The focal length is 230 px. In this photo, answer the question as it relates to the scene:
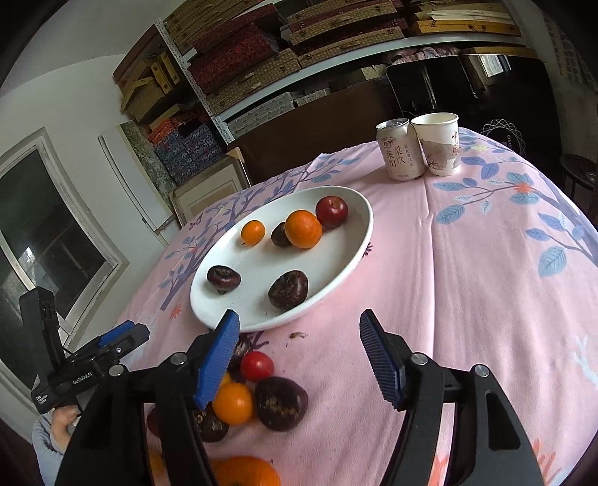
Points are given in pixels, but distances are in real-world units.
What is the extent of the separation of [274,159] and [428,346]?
118.6 cm

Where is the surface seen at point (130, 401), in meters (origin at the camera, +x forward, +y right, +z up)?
(0.053, -0.061, -0.052)

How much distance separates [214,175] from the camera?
1.230m

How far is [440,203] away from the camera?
0.238 metres

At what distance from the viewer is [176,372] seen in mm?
65

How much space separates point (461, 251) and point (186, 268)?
0.473 metres

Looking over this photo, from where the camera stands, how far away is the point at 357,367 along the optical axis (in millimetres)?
156

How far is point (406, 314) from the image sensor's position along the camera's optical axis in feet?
0.553

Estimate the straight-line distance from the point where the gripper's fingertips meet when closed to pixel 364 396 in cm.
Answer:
7.7

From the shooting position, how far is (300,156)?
3.637ft

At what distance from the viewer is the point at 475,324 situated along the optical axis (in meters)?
0.127

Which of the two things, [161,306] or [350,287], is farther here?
[161,306]

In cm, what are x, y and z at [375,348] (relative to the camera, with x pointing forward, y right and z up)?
(9.0, 3.2, -4.1)

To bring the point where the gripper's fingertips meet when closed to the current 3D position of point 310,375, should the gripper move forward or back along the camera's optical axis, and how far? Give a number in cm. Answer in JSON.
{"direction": "forward", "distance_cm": 3.9}

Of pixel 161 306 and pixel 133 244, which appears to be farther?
pixel 133 244

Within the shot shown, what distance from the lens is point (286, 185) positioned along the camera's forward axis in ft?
1.650

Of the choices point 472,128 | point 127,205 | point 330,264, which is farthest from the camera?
point 127,205

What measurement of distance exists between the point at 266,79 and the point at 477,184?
3.557 feet

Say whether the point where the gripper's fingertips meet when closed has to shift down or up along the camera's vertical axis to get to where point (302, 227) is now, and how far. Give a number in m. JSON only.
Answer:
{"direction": "up", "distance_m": 0.068}

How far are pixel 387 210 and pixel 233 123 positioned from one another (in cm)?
118.2

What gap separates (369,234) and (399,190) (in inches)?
5.79

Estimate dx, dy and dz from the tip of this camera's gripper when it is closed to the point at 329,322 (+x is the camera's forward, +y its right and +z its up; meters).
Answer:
(0.072, 0.025, -0.024)

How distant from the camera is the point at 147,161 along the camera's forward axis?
4.172 ft

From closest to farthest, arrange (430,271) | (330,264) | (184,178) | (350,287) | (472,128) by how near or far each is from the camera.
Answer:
(430,271), (350,287), (330,264), (472,128), (184,178)

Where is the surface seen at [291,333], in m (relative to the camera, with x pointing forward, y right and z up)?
(0.207, -0.009, -0.074)

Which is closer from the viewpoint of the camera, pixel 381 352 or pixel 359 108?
pixel 381 352

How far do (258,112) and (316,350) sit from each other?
1.232m
